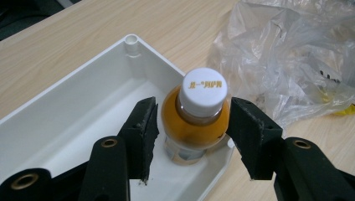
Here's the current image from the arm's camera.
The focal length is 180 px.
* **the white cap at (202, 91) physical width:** 3 centimeters
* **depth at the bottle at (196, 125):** 13 centimeters
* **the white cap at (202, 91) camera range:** 11 centimeters
